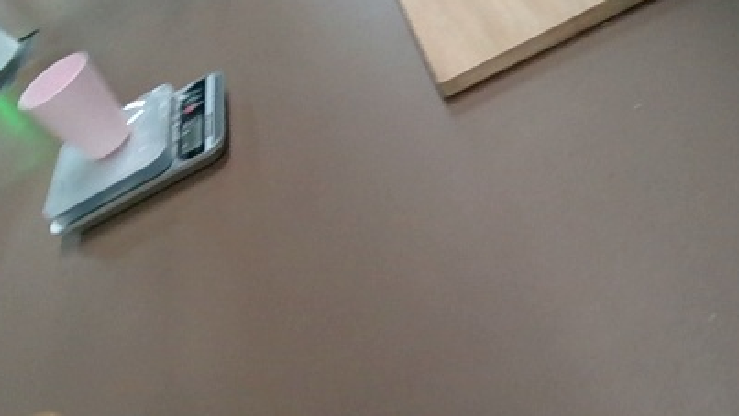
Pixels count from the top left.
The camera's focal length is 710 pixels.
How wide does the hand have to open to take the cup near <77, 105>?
7 cm

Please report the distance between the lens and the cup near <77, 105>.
The cup near <77, 105> sits about 66 cm away.

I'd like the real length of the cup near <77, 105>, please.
10 cm.

